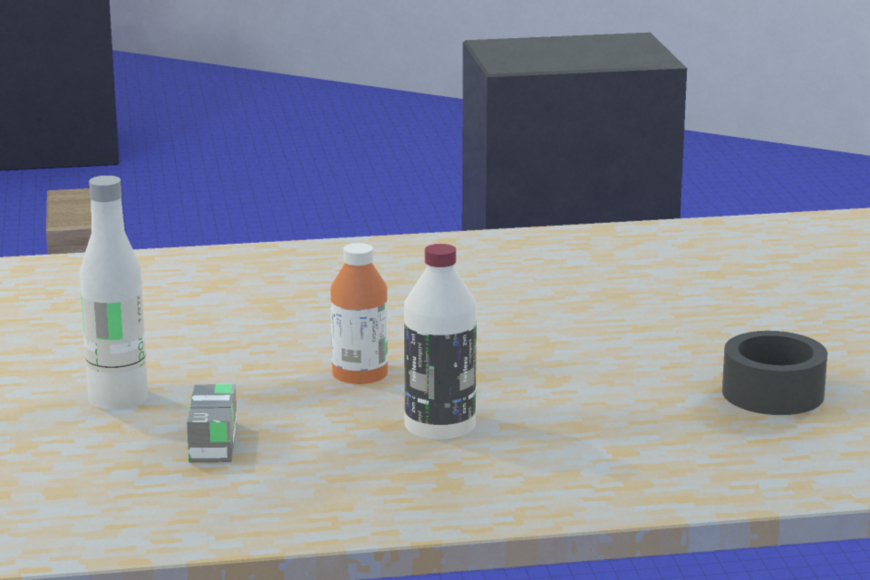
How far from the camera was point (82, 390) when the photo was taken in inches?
83.28

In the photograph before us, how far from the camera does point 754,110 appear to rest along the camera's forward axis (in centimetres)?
503.4

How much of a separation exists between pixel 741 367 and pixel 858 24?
9.692ft

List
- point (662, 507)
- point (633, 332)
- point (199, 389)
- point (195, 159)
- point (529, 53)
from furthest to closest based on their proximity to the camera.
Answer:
point (195, 159) → point (529, 53) → point (633, 332) → point (199, 389) → point (662, 507)

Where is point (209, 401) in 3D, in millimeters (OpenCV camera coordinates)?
(-216, 107, 1986)

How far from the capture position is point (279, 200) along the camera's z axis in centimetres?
463.8

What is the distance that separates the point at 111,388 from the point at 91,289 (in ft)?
0.344

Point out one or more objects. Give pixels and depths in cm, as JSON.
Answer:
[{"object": "bottle", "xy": [439, 350], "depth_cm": 197.4}, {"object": "box", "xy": [212, 423], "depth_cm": 194.6}]

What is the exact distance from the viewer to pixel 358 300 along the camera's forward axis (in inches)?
82.48

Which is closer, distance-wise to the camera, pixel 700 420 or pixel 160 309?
pixel 700 420

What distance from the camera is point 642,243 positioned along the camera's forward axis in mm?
2514

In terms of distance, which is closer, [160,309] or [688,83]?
[160,309]

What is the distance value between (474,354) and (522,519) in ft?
0.682

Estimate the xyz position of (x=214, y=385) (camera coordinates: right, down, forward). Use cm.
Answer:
(-21.5, 9.3, 202.1)

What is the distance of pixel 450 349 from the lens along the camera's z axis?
6.481ft

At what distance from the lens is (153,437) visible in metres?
2.013

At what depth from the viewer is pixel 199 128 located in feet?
16.878

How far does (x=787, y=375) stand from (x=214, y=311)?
0.654 m
